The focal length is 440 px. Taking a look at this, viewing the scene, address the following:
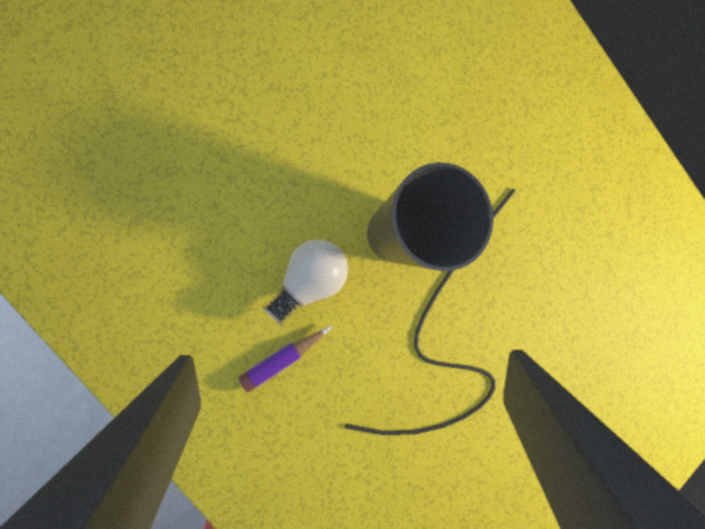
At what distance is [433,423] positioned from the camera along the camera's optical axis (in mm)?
438

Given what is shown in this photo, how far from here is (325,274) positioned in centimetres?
36.8

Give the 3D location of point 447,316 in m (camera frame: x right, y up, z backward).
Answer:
(0.096, -0.053, -0.447)

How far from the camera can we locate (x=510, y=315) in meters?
0.464

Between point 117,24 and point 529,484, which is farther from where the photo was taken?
point 529,484

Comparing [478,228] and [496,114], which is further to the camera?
[496,114]

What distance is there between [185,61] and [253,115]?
75mm

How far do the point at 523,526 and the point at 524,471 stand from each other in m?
0.055

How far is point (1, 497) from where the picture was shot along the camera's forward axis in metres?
1.078

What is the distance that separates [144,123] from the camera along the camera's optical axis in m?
0.390

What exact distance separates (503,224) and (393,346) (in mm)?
175

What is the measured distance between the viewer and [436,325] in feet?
1.457

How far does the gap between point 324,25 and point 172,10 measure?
0.139 metres

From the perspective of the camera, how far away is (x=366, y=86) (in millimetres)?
439

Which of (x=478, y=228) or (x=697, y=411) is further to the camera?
(x=697, y=411)

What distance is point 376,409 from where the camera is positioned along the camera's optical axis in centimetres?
42.5

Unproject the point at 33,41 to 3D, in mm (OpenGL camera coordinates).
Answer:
(-269, 188, -373)
